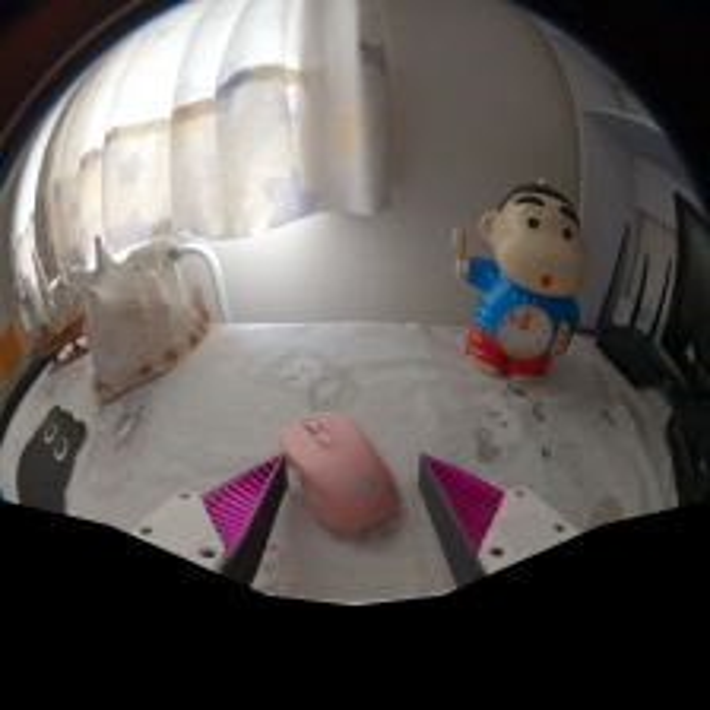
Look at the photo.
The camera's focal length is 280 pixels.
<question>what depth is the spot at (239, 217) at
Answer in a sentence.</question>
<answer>The depth of the spot at (239, 217) is 37.7cm.</answer>
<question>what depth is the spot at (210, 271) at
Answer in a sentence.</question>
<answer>The depth of the spot at (210, 271) is 53.3cm.</answer>
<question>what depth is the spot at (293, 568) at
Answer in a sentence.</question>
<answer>The depth of the spot at (293, 568) is 13.8cm.</answer>
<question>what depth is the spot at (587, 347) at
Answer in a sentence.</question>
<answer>The depth of the spot at (587, 347) is 35.4cm.</answer>
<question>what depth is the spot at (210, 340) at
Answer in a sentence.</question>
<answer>The depth of the spot at (210, 340) is 35.2cm.</answer>
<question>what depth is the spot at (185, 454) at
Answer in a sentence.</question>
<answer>The depth of the spot at (185, 454) is 20.4cm.</answer>
